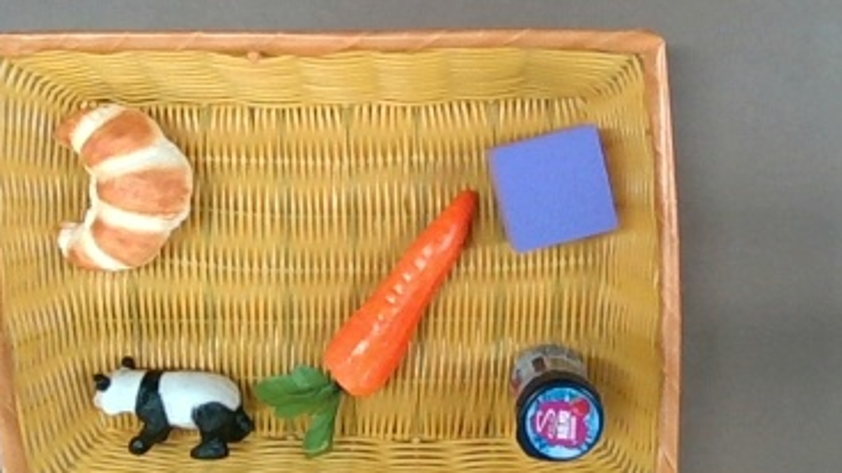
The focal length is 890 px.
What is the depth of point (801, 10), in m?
0.559
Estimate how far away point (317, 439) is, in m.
0.552
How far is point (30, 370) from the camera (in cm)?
52.9
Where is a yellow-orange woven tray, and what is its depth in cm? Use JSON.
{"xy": [326, 143], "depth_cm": 55.7}
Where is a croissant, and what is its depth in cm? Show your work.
Location: (136, 166)
Opposite edges: (122, 106), (126, 269)
Apparent span = sqrt((126 - 122)**2 + (269 - 106)**2) = 163 px
Real span ~ 9.6 cm
Depth = focal length * real span / apparent span = 890 * 9.6 / 163 = 52.4 cm
